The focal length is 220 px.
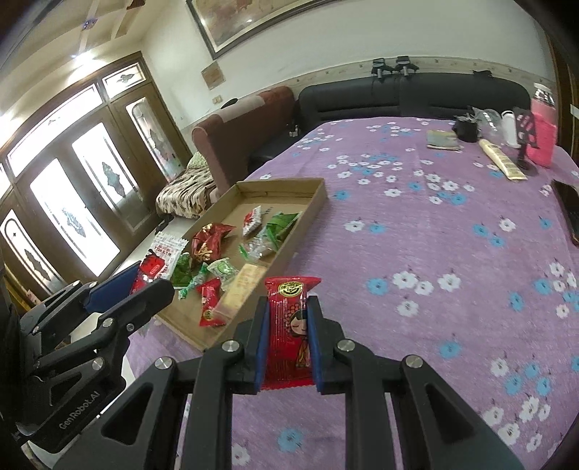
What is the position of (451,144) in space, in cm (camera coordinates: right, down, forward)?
(36.0, -22.2, 35.8)

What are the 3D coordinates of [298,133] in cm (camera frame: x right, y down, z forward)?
(7.9, -84.4, 154.1)

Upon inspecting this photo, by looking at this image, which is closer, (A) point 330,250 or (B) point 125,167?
(A) point 330,250

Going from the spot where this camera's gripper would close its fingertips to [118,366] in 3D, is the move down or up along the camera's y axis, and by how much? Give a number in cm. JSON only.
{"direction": "down", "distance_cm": 2.0}

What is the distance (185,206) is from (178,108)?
1801 millimetres

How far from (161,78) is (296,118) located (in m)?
2.425

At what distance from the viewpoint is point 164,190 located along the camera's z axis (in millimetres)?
2409

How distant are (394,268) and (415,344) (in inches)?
3.59

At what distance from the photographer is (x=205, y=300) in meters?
0.254

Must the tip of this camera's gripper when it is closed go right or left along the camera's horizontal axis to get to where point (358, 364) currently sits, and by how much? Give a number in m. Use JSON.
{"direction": "right", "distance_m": 0.023}

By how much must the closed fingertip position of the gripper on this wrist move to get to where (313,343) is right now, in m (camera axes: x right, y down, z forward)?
(0.009, 0.003, -0.047)

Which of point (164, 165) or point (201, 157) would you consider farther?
point (164, 165)

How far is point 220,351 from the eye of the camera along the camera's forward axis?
0.073m

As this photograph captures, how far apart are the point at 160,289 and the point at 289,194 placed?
314 mm

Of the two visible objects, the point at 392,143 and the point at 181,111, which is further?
the point at 181,111

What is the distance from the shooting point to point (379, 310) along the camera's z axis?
0.644 ft

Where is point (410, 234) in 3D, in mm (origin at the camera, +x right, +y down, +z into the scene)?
(151, -12, 247)

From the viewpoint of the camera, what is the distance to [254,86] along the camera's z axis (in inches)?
70.27

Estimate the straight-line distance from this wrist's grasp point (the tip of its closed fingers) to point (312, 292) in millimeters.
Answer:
115

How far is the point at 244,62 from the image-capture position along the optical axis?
5.281 ft

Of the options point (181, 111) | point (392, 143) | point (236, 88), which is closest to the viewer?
point (392, 143)

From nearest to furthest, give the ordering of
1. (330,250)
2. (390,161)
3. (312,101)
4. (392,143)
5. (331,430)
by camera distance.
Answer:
(331,430) < (330,250) < (390,161) < (392,143) < (312,101)

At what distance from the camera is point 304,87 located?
61.72 inches

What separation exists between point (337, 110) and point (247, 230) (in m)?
1.452

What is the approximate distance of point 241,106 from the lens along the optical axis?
1.312m

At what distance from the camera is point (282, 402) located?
15.9 centimetres

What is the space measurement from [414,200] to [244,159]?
1.369m
